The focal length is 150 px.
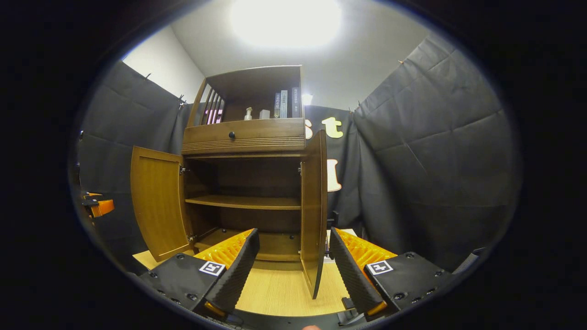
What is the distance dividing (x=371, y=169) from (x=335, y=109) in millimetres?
851

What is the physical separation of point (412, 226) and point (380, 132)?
762 mm

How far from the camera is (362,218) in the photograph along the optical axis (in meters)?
1.11

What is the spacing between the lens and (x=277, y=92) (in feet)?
2.45

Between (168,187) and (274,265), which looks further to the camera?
(274,265)

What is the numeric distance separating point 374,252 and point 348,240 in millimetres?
32

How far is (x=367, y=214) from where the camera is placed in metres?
1.02

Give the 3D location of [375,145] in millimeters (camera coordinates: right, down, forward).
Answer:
(619, -199, 1003)

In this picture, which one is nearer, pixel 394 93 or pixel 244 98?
pixel 394 93

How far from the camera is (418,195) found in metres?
0.55

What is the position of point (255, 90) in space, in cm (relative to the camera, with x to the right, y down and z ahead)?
(-25.6, -57.5, 82.0)

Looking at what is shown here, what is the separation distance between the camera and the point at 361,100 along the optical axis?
4.468ft

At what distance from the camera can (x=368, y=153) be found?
45.13 inches

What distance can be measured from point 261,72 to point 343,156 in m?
1.06

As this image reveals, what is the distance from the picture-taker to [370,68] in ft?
3.43

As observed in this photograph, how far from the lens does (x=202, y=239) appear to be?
0.57 meters

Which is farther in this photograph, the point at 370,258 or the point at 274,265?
the point at 274,265

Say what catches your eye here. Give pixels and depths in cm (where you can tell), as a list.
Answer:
- wooden floor (279,293)
- shared open shoe cabinet (248,183): 84.1 cm
